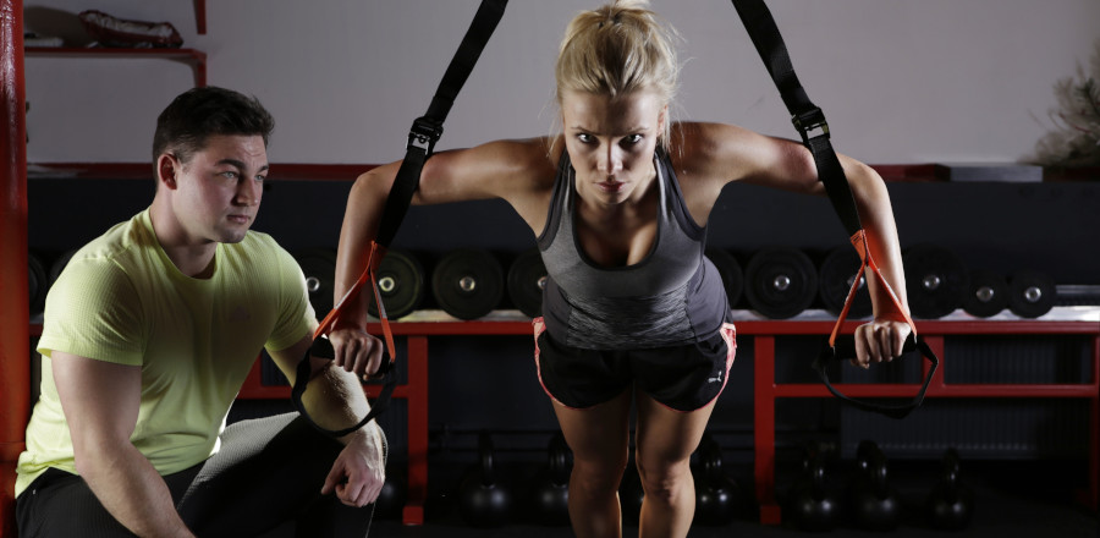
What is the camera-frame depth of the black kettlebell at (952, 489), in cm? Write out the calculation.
Opposite edges: (957, 452), (932, 527)
Real span across the line of sight: about 27.5 cm
Span in the image = sqrt((957 - 932)^2 + (527 - 452)^2) = 79 px
Focal length: about 1010 px
Distance = focal length * real span / span in the image = 1010 * 27.5 / 79 = 351.6 cm
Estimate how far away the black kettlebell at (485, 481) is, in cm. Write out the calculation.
Opposite edges: (485, 432), (485, 527)
Real span across the line of sight: about 33.0 cm
Span in the image = 527 - 432 = 95 px
Distance = focal length * real span / span in the image = 1010 * 33.0 / 95 = 350.8 cm
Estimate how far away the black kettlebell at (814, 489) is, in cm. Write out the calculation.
Opposite edges: (814, 446), (814, 532)
Real span across the line of sight: about 29.8 cm
Span in the image = 532 - 446 = 86 px
Distance = focal length * real span / span in the image = 1010 * 29.8 / 86 = 350.0 cm
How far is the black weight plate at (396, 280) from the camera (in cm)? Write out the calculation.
Opposite edges: (395, 249), (395, 320)
Real span across the line of sight: about 25.5 cm
Span in the image = 320 - 249 = 71 px
Distance = focal length * real span / span in the image = 1010 * 25.5 / 71 = 362.7 cm
